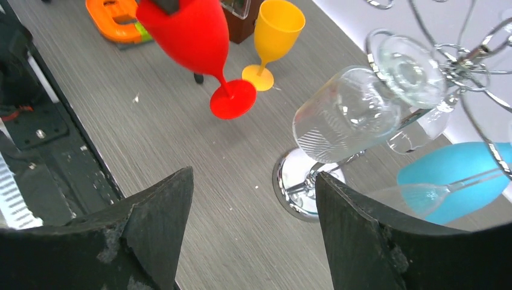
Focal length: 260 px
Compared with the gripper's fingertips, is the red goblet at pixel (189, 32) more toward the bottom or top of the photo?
top
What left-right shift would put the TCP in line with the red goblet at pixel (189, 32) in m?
0.065 metres to the left
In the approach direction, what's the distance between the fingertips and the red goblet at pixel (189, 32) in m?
0.168 metres
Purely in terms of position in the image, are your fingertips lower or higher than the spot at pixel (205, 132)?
lower
